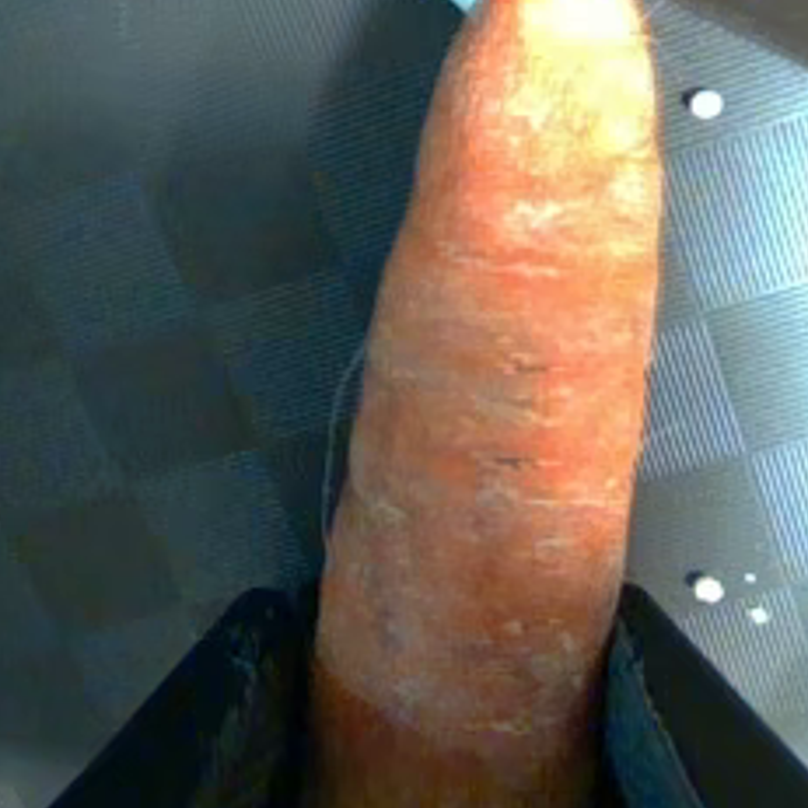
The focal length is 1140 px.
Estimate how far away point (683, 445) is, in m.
0.090
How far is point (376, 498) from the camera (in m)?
0.076
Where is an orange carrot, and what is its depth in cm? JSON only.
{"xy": [470, 589], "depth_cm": 7.3}
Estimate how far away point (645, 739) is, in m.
0.071
